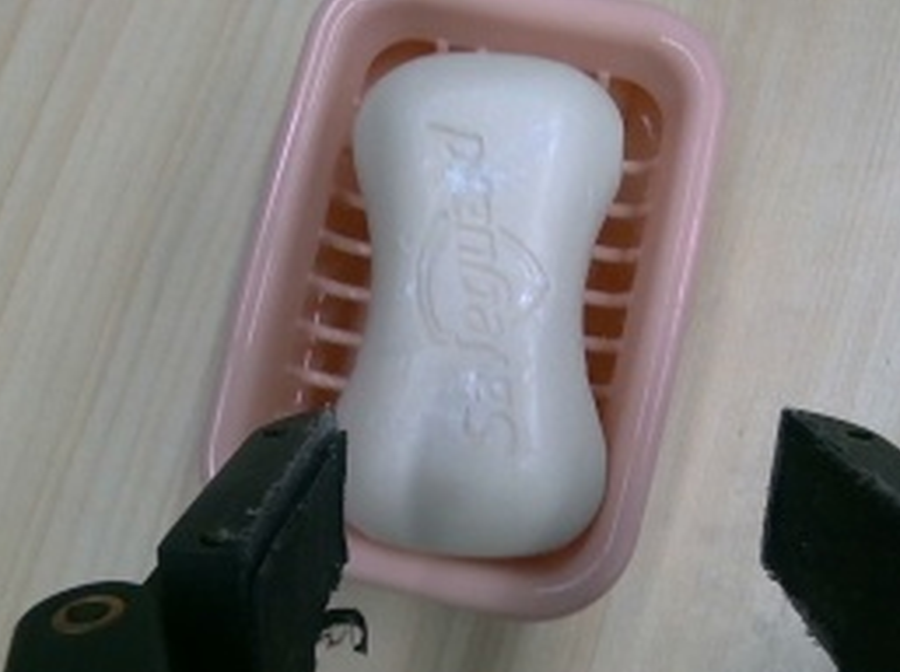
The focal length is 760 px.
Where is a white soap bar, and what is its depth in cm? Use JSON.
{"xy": [488, 127], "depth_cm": 13.0}
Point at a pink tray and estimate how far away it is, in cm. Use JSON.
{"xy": [611, 36], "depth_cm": 14.8}
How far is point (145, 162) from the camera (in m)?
0.18
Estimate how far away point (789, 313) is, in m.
0.17
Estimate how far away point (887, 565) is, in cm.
7.7
